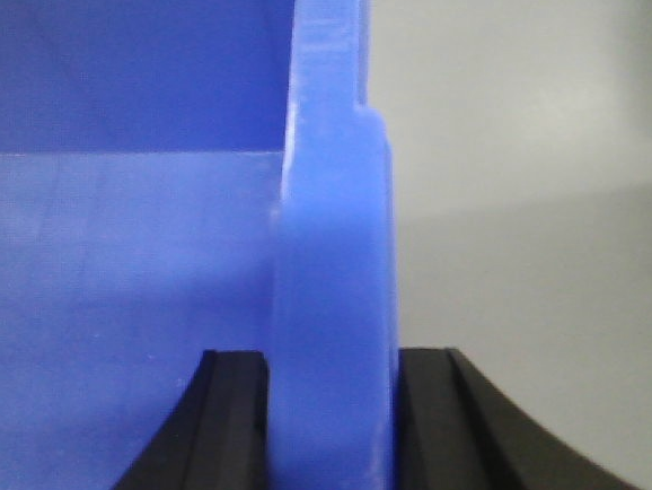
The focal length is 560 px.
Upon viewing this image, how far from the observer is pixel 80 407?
27.0cm

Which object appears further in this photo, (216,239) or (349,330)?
(216,239)

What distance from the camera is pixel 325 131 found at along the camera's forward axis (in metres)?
0.11

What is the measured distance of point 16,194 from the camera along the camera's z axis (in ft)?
1.02

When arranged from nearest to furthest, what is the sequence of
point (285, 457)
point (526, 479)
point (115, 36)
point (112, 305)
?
1. point (526, 479)
2. point (285, 457)
3. point (115, 36)
4. point (112, 305)

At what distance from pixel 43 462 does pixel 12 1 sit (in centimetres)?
20.3

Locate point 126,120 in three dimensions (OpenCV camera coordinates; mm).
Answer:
(-102, -64, 286)

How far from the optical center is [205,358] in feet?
0.36

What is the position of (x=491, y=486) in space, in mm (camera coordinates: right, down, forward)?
(23, 33, 79)

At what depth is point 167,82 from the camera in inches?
10.12

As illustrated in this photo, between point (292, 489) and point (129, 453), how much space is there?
0.20m

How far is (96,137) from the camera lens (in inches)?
11.87

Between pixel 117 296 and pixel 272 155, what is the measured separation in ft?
0.36

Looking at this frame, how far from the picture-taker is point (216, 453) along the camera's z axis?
8.4cm

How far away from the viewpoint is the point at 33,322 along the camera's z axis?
28.5cm

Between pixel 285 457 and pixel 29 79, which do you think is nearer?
pixel 285 457

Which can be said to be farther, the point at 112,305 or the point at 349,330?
the point at 112,305

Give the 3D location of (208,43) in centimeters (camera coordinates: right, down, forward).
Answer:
(-4.9, -8.4, 23.3)

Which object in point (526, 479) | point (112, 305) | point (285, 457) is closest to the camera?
point (526, 479)

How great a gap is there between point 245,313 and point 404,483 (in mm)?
195

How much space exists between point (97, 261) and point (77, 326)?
0.114 ft

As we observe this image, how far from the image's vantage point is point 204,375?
0.342 ft
